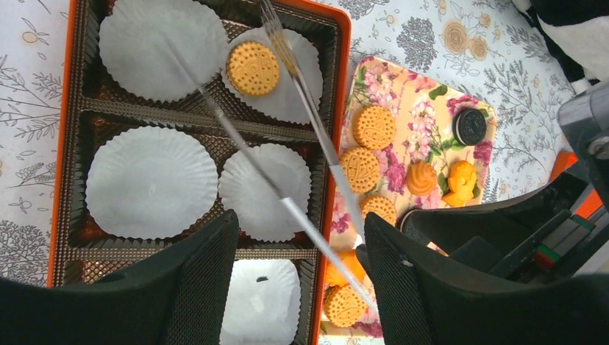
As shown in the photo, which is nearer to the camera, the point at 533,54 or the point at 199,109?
the point at 199,109

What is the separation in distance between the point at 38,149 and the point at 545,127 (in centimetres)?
60.2

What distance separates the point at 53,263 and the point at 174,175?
4.06 inches

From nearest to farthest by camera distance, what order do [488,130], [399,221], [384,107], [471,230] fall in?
[471,230], [384,107], [399,221], [488,130]

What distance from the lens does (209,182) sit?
10.94 inches

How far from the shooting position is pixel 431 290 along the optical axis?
2.86 inches

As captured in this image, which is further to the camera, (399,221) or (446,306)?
(399,221)

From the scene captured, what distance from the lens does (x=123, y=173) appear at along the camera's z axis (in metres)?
0.26

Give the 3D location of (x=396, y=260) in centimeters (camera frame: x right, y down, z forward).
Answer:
(2.9, 2.8, 9.9)

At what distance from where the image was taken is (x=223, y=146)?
28.5 centimetres

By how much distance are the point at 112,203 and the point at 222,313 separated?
0.19 metres

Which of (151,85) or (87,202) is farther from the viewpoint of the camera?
(151,85)

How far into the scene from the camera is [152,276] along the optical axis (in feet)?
0.24

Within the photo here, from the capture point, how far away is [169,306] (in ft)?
0.24

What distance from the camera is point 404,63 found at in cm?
36.3

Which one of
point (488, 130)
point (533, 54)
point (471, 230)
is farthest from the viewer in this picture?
point (533, 54)

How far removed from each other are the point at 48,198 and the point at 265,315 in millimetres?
213

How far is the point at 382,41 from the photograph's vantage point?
35.1cm

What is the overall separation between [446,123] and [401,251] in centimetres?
33.4

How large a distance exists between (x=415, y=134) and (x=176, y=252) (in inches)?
12.87

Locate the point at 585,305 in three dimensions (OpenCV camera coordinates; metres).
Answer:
(0.034, 0.016, 0.037)

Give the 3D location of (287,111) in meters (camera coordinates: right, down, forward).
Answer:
(-0.016, -0.059, 0.306)

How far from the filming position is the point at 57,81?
24.5cm
